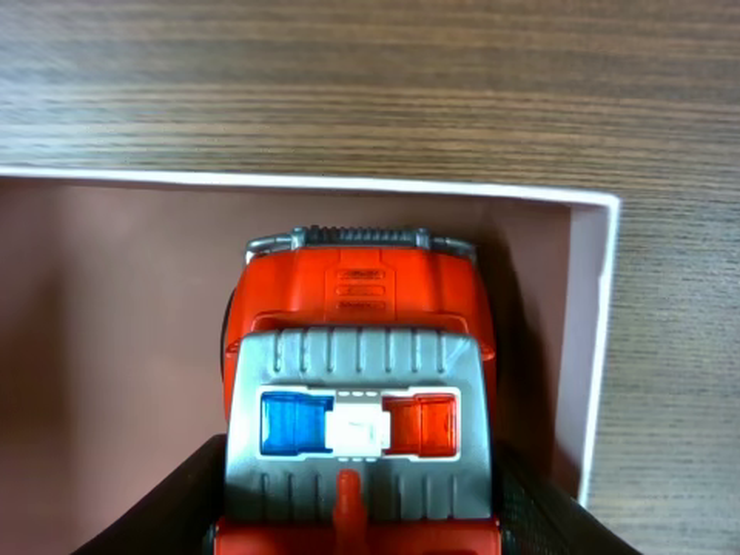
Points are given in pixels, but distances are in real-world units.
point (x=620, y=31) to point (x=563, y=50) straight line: 0.8 inches.
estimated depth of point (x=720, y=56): 6.4 inches.
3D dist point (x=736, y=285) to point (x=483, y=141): 4.0 inches.
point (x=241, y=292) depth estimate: 4.1 inches.
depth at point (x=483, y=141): 6.6 inches.
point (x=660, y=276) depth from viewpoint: 6.8 inches.
